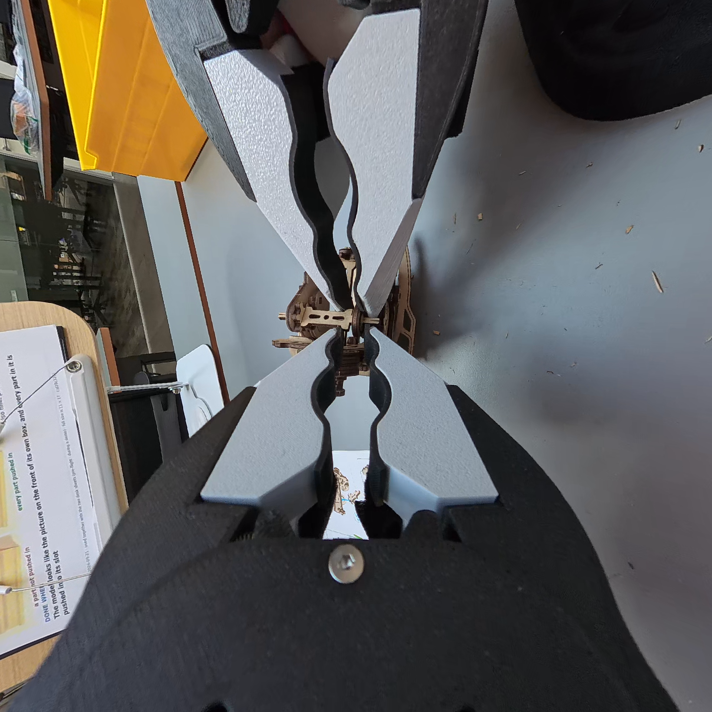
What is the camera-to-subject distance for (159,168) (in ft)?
1.18

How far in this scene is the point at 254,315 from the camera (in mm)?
319

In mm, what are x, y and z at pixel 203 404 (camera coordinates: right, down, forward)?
(-220, 70, 431)

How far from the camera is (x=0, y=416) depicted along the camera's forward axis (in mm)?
276

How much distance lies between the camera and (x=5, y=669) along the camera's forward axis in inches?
10.14

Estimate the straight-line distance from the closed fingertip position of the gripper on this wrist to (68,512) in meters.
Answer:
0.34

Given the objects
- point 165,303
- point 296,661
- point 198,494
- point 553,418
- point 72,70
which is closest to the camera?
point 296,661

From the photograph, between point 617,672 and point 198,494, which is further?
point 198,494

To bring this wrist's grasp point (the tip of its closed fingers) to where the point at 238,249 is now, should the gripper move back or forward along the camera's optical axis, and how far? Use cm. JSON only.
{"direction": "forward", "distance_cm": 17.2}

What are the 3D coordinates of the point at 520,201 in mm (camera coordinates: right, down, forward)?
(77, -73, 141)

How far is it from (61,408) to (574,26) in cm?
44.4

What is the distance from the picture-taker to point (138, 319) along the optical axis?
3789 mm

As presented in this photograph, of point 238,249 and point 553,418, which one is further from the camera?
point 238,249

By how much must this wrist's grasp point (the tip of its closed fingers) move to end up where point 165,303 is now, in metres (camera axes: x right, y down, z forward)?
(-0.328, -0.076, 0.364)

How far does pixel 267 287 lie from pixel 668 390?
0.941ft

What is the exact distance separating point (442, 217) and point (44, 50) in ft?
8.29

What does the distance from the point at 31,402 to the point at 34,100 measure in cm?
221.7

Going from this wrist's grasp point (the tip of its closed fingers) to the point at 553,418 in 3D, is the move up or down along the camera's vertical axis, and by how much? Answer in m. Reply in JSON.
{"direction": "down", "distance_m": 0.044}

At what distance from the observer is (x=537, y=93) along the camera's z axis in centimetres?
13.2

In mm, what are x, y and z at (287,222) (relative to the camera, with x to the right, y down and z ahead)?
(-26, -51, 115)

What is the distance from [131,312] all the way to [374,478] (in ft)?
16.19

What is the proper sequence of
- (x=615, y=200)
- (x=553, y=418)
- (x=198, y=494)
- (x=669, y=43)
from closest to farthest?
(x=198, y=494) → (x=669, y=43) → (x=615, y=200) → (x=553, y=418)

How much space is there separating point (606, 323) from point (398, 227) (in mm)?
98

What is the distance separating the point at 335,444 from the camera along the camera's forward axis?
0.25 m

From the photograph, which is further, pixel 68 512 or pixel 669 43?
pixel 68 512

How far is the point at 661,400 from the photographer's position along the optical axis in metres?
0.12

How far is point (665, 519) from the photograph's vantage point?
120mm
